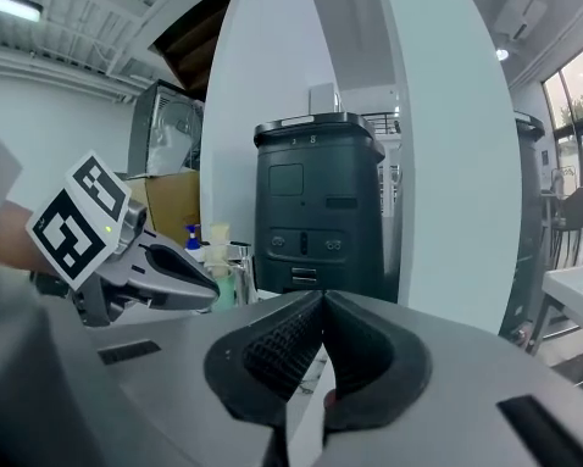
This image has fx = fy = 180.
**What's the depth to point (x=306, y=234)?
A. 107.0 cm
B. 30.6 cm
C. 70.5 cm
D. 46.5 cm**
C.

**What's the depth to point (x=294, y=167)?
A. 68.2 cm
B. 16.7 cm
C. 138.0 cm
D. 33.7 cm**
A.

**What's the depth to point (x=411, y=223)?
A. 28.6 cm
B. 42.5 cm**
A.

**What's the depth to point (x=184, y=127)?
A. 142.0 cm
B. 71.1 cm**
A.

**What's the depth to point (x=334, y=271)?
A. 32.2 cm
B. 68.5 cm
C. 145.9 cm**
B.

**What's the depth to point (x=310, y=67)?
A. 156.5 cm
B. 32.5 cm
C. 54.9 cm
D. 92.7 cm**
A.

